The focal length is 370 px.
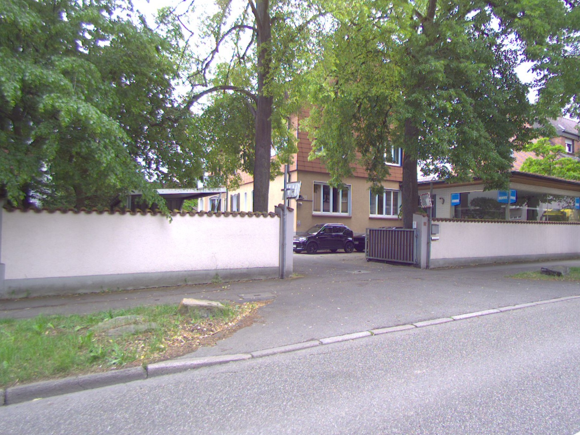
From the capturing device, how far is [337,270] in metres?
11.3

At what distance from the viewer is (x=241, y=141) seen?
502 inches

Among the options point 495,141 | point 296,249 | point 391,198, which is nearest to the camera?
point 495,141

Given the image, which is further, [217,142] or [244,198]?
[244,198]

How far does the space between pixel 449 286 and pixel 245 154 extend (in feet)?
25.4

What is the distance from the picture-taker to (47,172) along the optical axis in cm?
834

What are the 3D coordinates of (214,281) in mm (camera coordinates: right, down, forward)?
(-1865, 1542, 9247)

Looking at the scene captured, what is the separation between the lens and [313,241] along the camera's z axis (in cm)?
1934

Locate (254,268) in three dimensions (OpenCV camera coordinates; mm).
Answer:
(-943, 1313, 9941)

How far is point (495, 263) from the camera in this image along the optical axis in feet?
45.7

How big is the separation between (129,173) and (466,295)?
798 cm

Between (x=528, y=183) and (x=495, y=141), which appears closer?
(x=495, y=141)

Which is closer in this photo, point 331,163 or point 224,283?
point 224,283

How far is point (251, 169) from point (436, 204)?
15665mm

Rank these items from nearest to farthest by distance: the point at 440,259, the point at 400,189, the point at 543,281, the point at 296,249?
the point at 543,281 → the point at 440,259 → the point at 400,189 → the point at 296,249

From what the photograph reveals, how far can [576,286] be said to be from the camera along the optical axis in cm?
946

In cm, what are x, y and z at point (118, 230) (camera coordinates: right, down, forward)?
(-382, 27, 843)

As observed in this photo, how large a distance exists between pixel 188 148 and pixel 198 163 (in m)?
2.59

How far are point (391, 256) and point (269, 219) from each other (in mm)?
5969

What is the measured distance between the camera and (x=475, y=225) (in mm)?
14624

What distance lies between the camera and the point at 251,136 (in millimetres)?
13042

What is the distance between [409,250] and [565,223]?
1094 centimetres

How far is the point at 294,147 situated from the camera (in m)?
17.5
